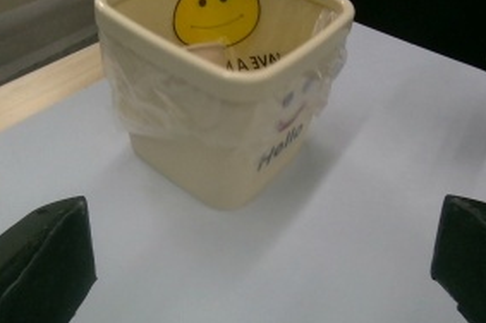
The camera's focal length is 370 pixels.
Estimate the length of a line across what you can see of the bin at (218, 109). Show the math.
True span ≈ 18.2 cm
Edge pixels: (114, 95), (327, 95)
Span in pixels = 327 − 114 = 213 px
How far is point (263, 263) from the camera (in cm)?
30.5
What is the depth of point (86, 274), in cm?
8.5
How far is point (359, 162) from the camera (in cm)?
38.8
